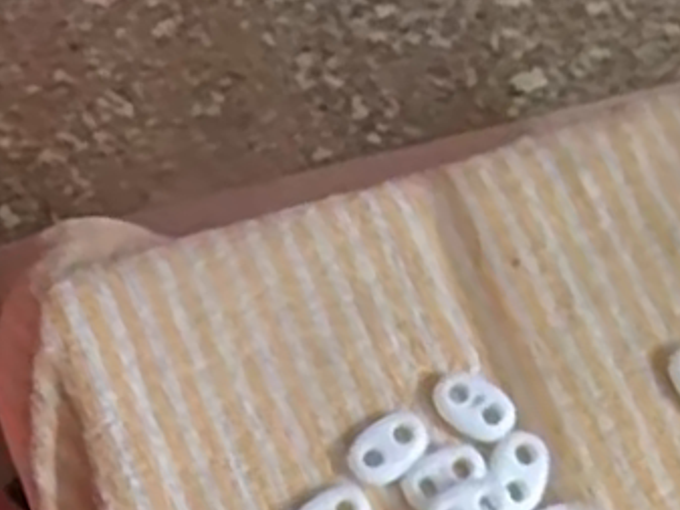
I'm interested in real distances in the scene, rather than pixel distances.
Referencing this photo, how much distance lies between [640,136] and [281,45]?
0.620 metres

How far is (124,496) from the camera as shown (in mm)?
327

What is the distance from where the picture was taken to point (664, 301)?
357 mm

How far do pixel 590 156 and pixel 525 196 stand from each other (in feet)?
0.077

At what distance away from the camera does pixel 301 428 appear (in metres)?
0.340

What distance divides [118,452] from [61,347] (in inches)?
1.34

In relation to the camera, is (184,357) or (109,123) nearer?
(184,357)

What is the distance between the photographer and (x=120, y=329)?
346 mm

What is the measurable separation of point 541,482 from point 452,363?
0.040 m

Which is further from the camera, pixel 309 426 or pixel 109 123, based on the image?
pixel 109 123

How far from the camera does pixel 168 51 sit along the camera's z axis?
96.0 centimetres

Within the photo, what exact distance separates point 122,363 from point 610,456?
0.133 m

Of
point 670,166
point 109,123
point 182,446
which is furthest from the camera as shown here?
point 109,123

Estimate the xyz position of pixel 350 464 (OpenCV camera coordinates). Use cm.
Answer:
(0.3, 5.4, 33.1)

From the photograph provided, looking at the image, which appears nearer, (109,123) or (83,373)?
(83,373)

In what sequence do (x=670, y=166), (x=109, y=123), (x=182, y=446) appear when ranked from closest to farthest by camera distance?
1. (x=182, y=446)
2. (x=670, y=166)
3. (x=109, y=123)

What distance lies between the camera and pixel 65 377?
0.342m

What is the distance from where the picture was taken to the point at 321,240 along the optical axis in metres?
0.357

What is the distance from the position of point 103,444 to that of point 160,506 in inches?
0.88

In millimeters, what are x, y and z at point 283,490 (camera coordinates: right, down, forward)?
(-15, 62, 332)

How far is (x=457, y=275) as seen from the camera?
35.8cm

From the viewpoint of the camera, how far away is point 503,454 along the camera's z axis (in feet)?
1.094

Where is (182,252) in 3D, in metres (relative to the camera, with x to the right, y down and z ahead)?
(-0.043, -0.001, 0.354)
